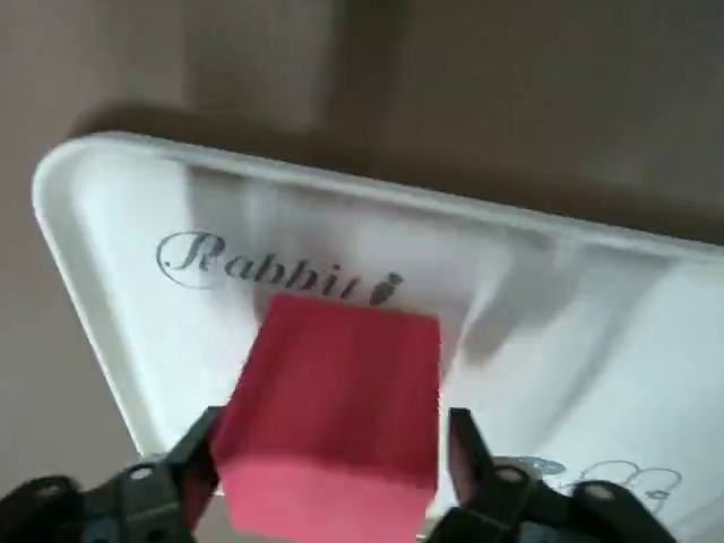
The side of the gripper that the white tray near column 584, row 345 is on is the right.
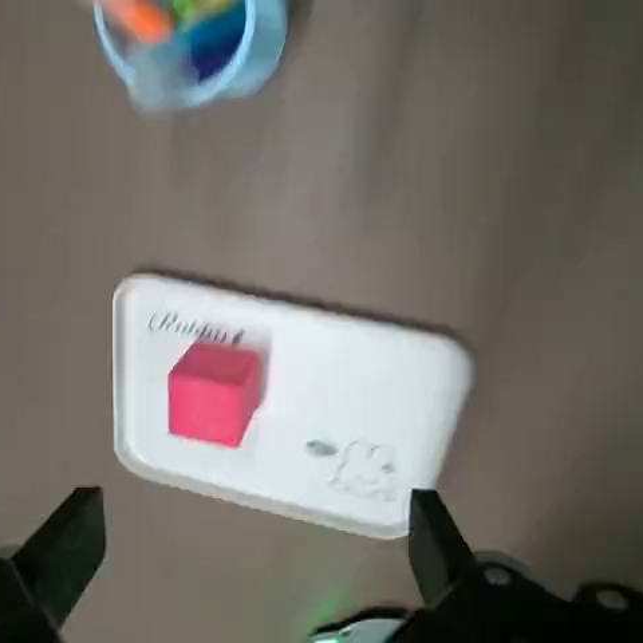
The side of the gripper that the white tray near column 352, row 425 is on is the right.
